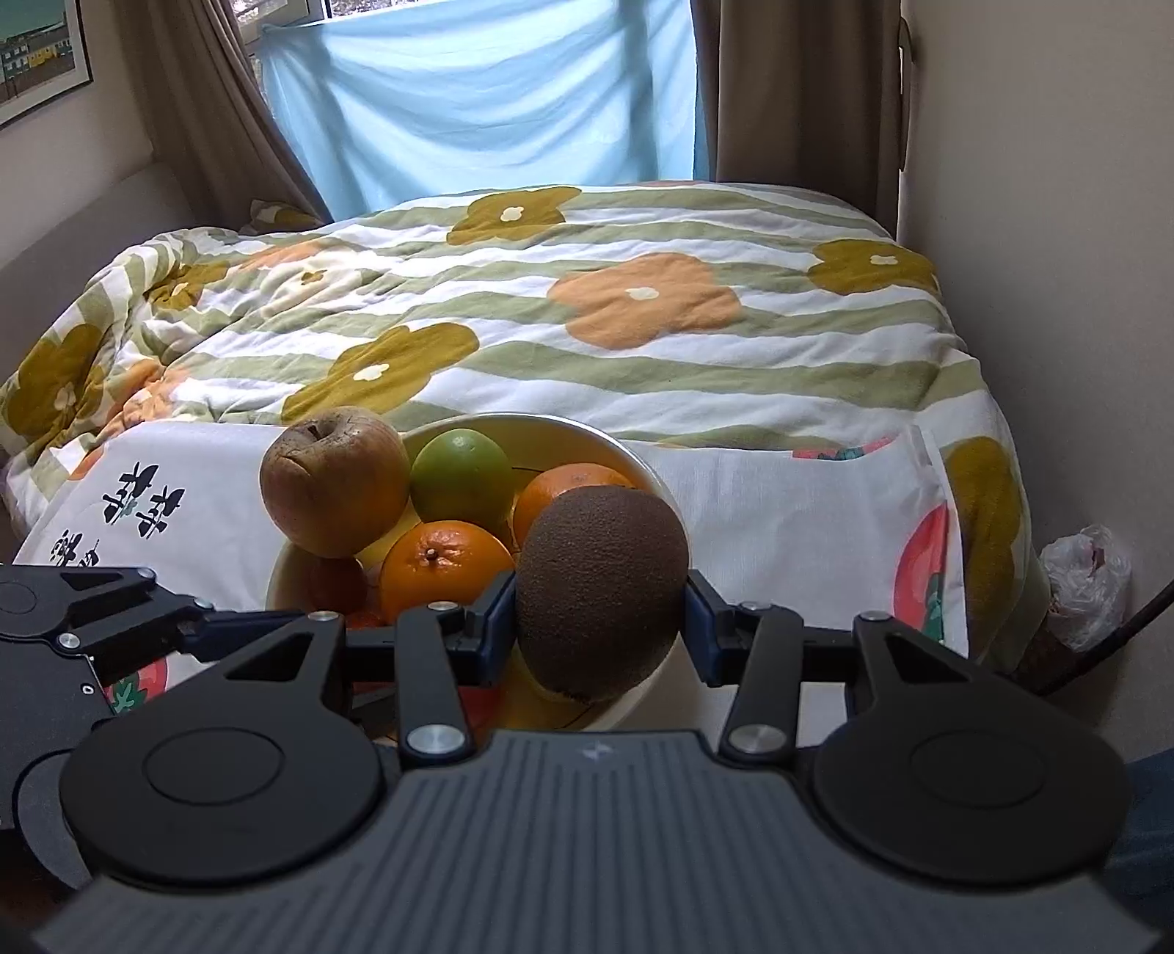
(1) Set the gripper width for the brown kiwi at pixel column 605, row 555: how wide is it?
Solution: 4.1 cm
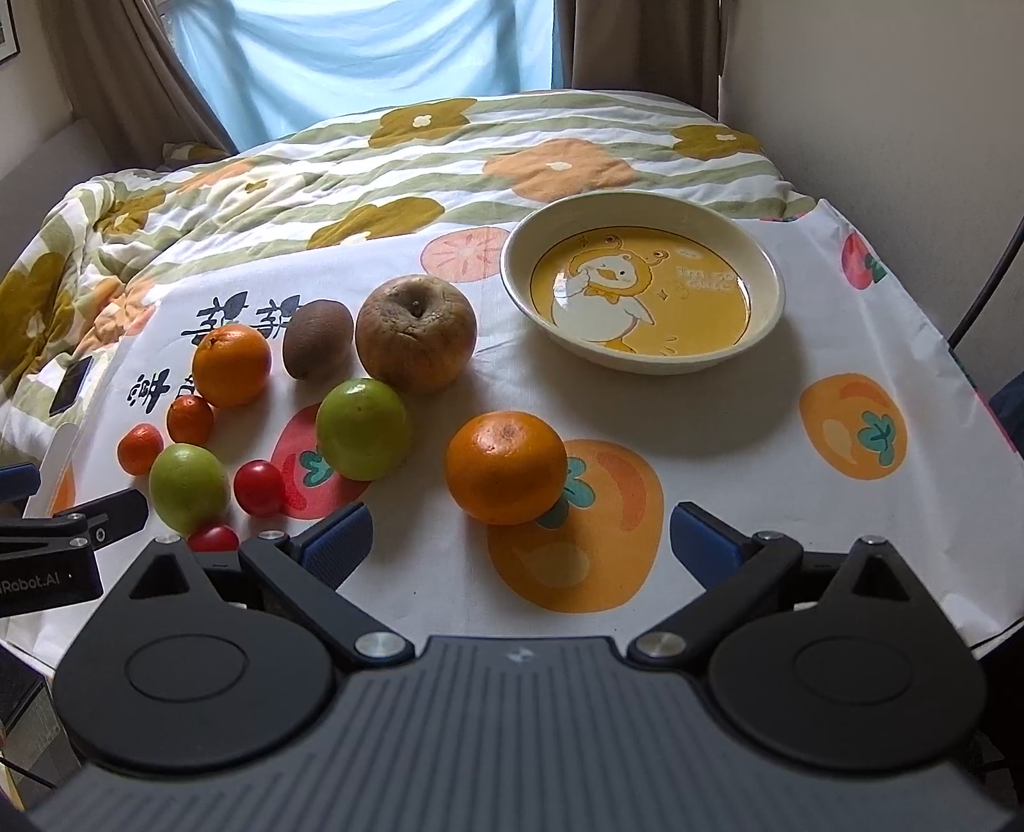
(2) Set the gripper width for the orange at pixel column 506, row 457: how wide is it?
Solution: 5.6 cm
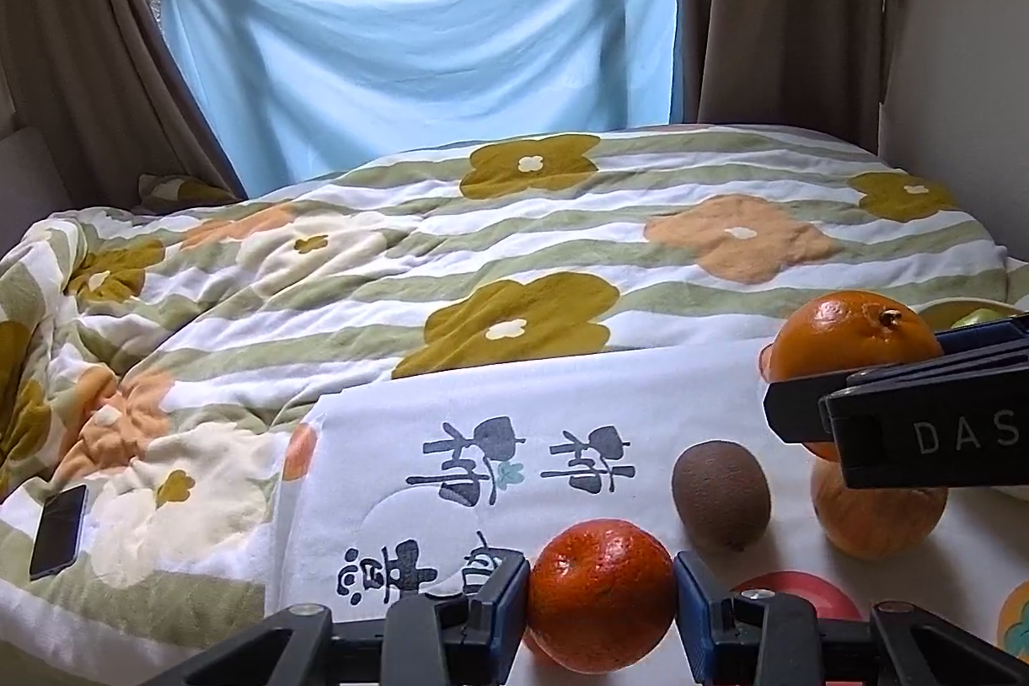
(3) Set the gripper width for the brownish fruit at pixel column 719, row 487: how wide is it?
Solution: 4.8 cm
